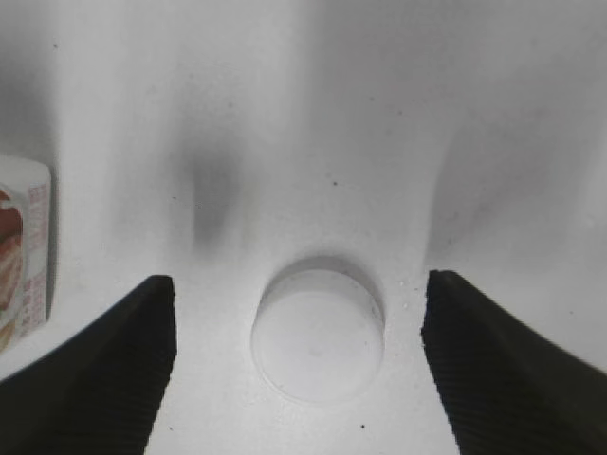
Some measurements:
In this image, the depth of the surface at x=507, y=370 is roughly 3 inches.
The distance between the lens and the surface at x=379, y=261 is 5 inches.
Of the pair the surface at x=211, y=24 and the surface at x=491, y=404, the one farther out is the surface at x=211, y=24.
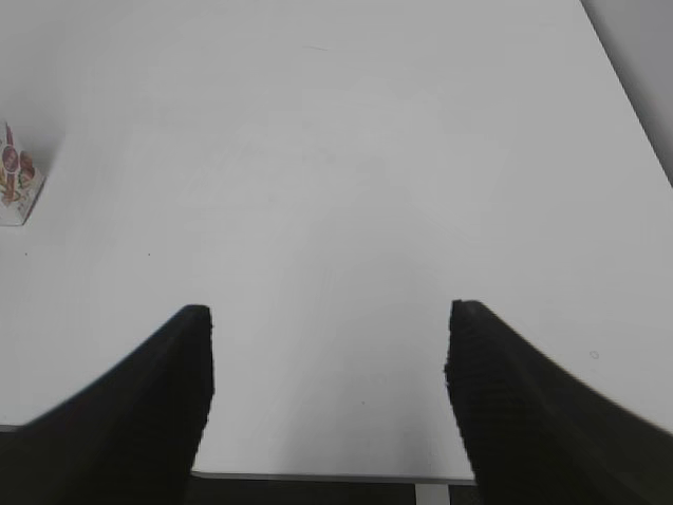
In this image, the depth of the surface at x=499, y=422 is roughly 4 inches.
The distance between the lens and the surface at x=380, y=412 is 13 inches.
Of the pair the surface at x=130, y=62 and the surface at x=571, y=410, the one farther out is the surface at x=130, y=62.
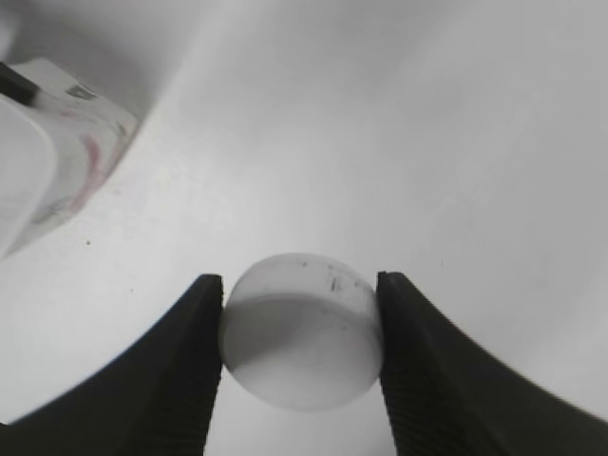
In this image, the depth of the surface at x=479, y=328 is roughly 11 inches.
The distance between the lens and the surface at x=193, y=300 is 4 inches.
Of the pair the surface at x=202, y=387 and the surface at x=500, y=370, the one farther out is the surface at x=202, y=387.
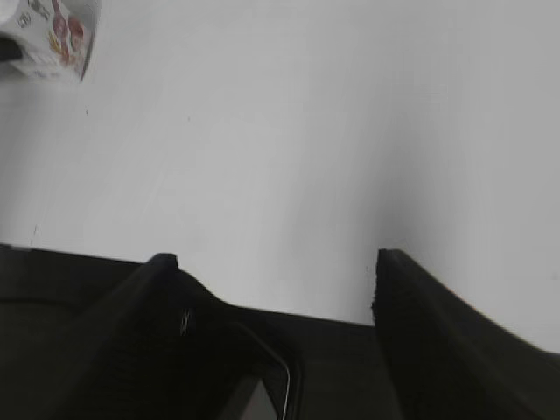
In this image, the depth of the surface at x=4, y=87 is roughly 15 inches.
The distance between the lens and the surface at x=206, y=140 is 14 inches.
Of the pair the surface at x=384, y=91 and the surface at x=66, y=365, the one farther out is the surface at x=384, y=91.
